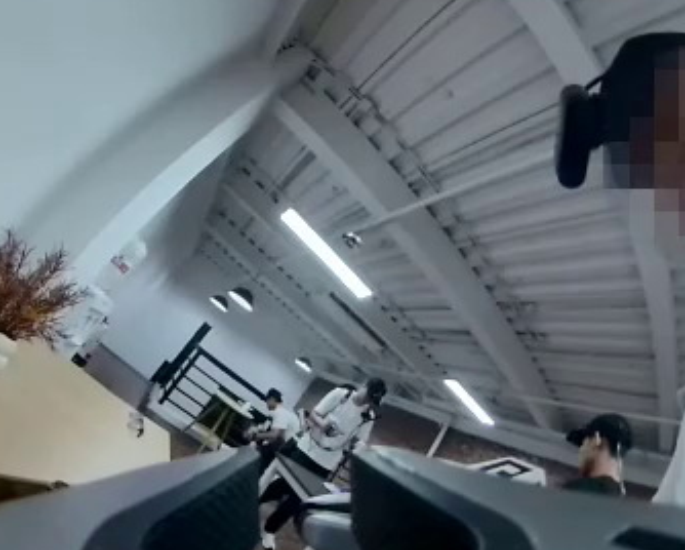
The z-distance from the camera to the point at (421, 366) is 183.7 inches.
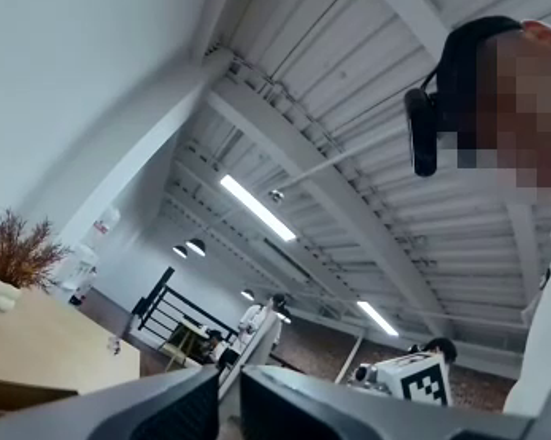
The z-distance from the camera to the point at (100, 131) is 52.1 inches.
